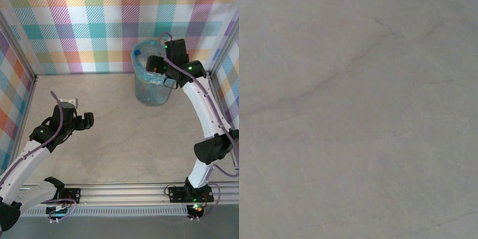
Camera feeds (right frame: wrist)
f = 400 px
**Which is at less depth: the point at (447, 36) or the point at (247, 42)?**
the point at (247, 42)

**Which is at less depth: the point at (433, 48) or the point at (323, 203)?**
the point at (323, 203)

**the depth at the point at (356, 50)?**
0.381 m

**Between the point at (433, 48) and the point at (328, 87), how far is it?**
0.122 m

